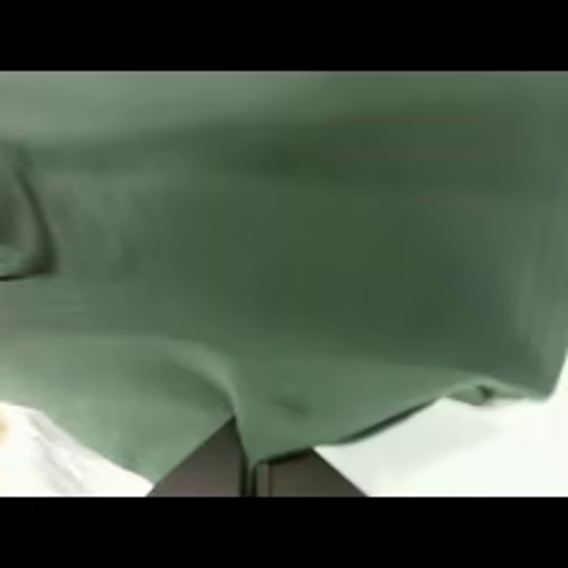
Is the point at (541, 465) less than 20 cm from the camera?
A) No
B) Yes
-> A
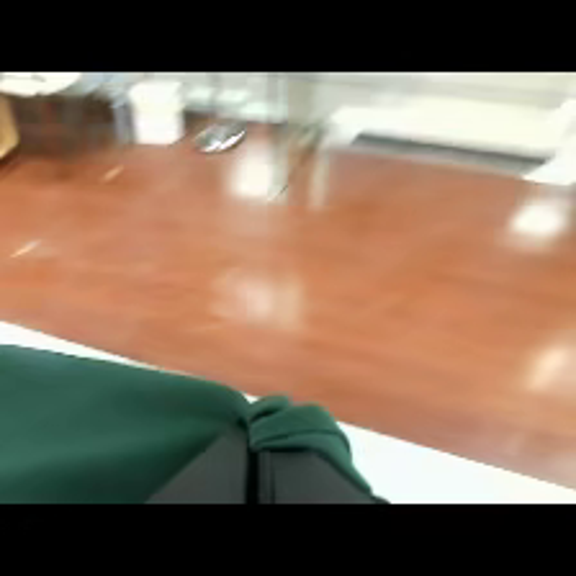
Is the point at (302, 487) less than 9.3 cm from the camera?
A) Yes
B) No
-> B
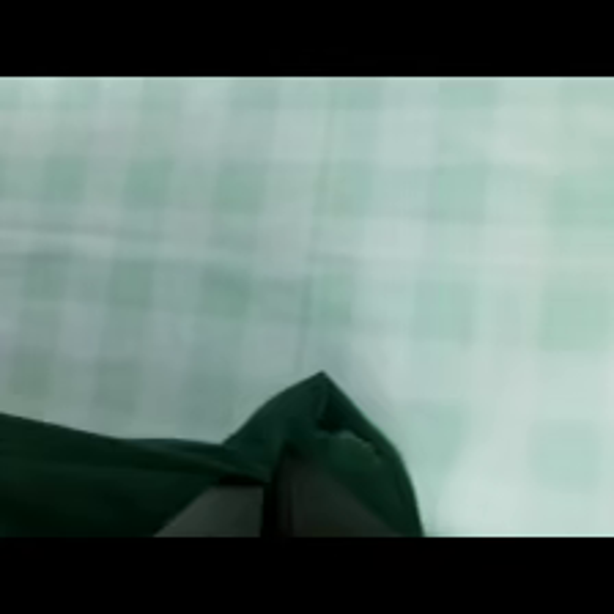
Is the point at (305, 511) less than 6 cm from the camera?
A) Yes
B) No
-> B
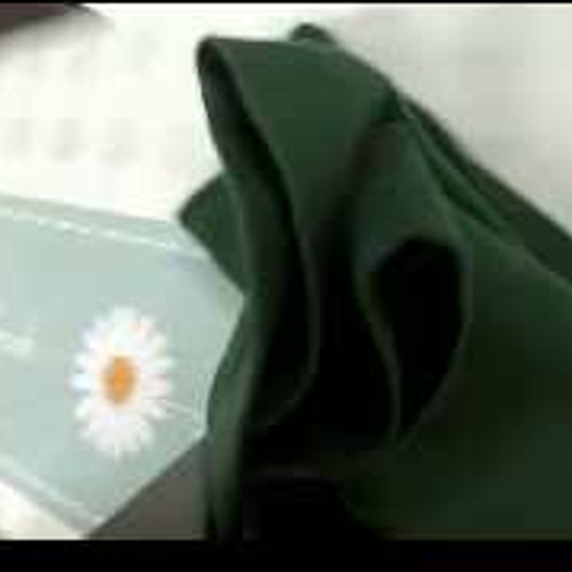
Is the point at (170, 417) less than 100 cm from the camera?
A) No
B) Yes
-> B
